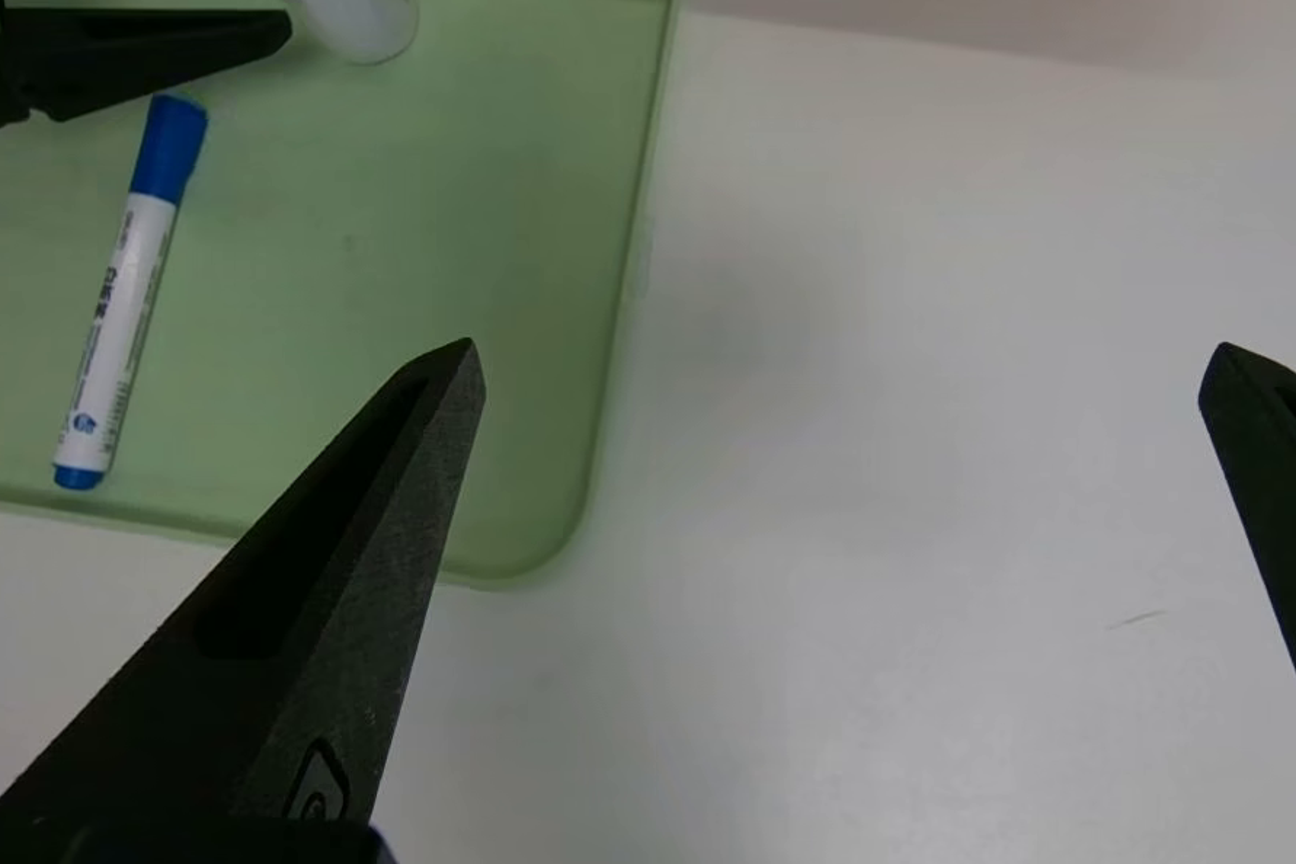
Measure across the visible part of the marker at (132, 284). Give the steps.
Physical size ≈ 14.6 cm
Endpoints: (76, 489), (183, 99)
Size in pixels = √((183 - 76)² + (489 - 99)²) = 404 px
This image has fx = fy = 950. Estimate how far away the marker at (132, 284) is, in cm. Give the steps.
Depth = focal length · physical size / size in pixels = 950 · 14.6 / 404 = 34.3 cm
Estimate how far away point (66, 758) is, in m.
0.063
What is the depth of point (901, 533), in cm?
34.2
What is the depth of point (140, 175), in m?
0.338
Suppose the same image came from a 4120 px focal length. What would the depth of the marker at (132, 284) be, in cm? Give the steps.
Depth = focal length · physical size / size in pixels = 4120 · 14.6 / 404 = 148.9 cm
